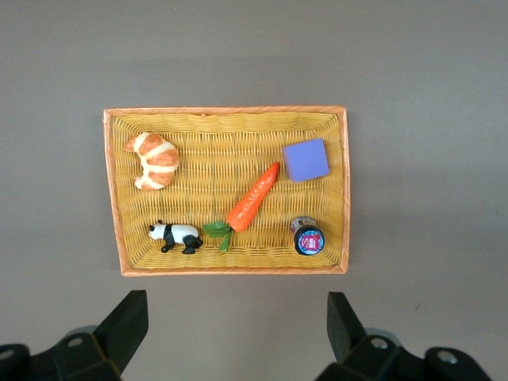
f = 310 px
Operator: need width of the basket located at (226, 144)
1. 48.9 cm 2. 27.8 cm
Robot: 2
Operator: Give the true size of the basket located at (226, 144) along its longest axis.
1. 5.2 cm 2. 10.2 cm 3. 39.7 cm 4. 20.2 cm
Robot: 3
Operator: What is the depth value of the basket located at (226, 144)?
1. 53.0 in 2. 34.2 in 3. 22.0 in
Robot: 3
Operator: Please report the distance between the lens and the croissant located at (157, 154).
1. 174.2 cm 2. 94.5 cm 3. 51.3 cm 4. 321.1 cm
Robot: 3
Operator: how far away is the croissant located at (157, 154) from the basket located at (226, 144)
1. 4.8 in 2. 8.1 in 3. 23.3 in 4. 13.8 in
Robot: 1
